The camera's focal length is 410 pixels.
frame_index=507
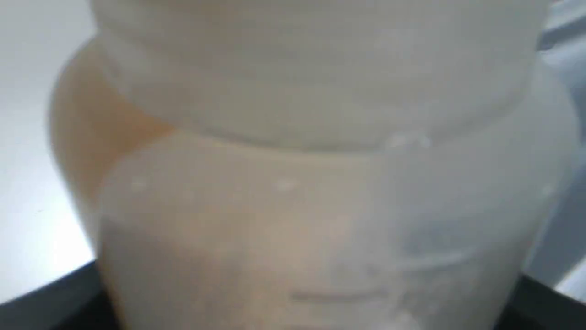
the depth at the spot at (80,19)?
212 mm
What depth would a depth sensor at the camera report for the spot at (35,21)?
195 mm
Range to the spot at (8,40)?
190 mm
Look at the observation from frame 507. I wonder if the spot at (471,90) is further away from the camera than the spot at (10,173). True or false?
true
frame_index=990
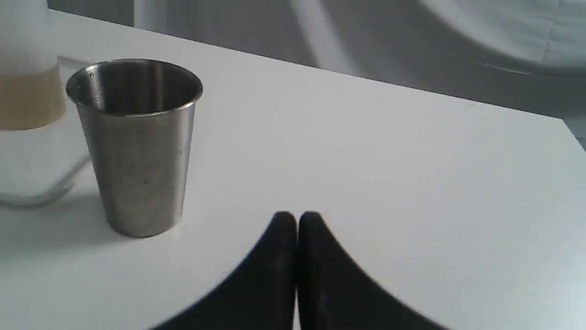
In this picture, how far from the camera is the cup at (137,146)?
274 mm
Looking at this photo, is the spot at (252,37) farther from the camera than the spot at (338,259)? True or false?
true
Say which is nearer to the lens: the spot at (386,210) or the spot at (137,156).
the spot at (137,156)
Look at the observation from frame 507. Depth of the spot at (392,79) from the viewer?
300 mm
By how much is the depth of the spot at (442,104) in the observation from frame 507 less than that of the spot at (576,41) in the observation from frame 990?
571 mm
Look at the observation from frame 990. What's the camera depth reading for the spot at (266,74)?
651 mm
